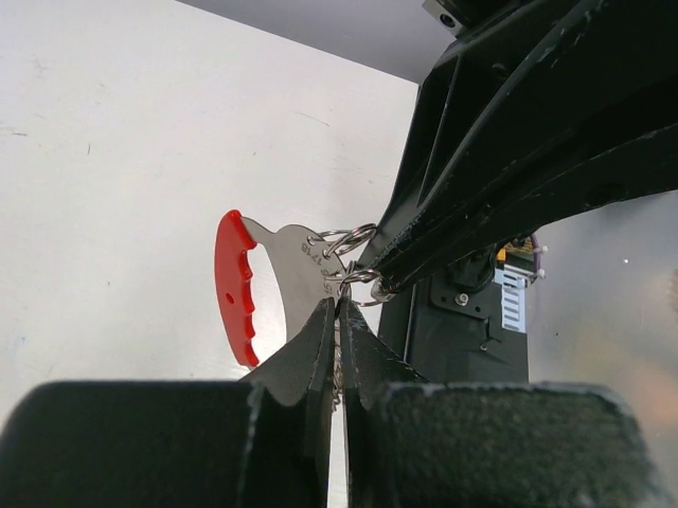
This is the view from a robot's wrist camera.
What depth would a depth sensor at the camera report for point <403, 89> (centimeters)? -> 59.4 cm.
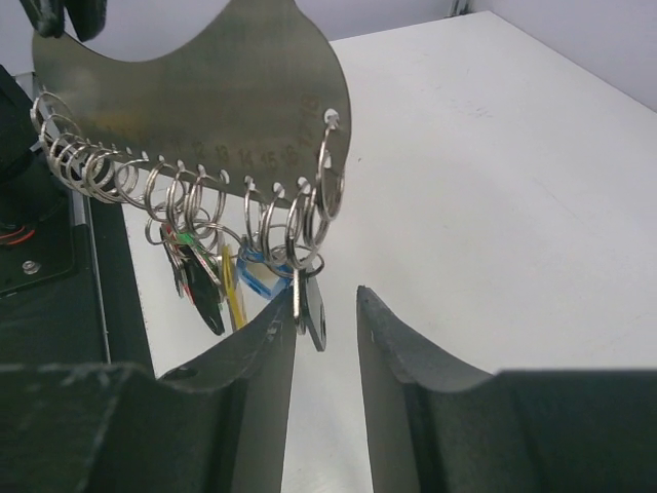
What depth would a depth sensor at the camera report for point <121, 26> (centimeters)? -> 59.8 cm.
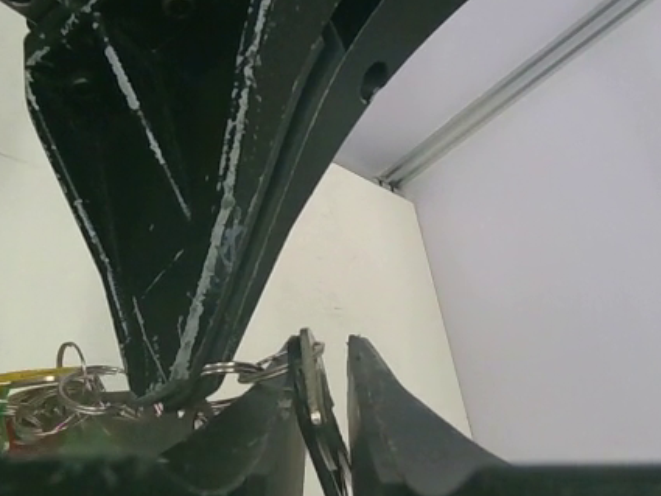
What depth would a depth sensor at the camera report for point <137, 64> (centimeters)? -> 13.4 cm.
